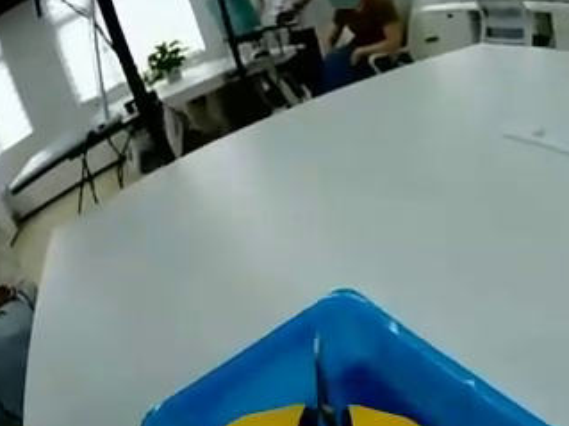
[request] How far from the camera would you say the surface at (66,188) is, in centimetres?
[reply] 376.4 centimetres
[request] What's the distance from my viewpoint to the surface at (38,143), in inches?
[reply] 136.7 inches
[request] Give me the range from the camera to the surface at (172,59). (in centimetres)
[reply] 271.8 centimetres
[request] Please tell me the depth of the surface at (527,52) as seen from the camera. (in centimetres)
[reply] 70.8 centimetres
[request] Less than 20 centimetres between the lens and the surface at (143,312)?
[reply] No
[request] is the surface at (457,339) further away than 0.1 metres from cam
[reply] Yes
